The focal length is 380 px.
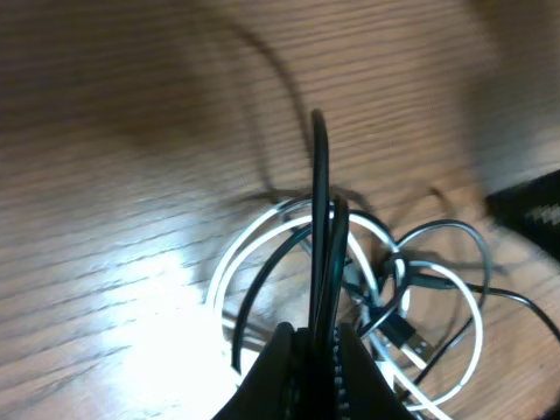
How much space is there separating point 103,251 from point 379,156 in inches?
5.12

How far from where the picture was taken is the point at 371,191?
0.189 meters

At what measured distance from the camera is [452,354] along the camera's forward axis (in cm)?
23.3

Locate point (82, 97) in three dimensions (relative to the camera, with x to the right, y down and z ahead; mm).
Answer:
(-70, -40, 142)

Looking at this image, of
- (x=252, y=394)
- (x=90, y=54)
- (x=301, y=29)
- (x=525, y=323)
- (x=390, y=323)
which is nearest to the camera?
(x=252, y=394)

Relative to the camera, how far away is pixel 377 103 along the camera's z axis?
0.180 m

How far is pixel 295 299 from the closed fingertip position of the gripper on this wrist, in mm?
93

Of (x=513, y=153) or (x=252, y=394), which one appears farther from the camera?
(x=513, y=153)

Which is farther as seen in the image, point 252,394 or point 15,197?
point 15,197

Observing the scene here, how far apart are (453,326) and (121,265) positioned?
193 millimetres

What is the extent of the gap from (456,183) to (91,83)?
18.2 centimetres

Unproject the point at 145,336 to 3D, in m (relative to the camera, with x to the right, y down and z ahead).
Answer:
(-0.057, 0.054, 0.167)

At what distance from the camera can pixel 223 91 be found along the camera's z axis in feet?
0.513

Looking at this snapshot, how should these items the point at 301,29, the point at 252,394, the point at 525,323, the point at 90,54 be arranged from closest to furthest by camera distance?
the point at 252,394
the point at 90,54
the point at 301,29
the point at 525,323

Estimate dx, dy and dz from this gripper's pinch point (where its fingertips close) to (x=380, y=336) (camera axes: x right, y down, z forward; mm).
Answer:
(47, 35, 108)

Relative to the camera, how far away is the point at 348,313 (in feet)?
0.657

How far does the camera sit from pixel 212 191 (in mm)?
163

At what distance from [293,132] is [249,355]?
0.354ft

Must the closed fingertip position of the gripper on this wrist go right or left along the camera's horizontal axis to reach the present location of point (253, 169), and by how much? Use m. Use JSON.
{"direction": "left", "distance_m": 0.019}

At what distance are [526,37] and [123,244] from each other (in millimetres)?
236

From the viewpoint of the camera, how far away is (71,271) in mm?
152

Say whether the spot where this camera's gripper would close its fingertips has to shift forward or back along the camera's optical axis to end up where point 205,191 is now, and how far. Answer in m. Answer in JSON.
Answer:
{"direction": "forward", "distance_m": 0.068}

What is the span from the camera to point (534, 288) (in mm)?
248

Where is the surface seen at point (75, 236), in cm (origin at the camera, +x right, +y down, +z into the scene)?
(-7.7, 1.0, 15.0)

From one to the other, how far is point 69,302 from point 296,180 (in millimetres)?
104

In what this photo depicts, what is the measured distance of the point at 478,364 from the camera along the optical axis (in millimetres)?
244

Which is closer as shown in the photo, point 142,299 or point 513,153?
point 142,299
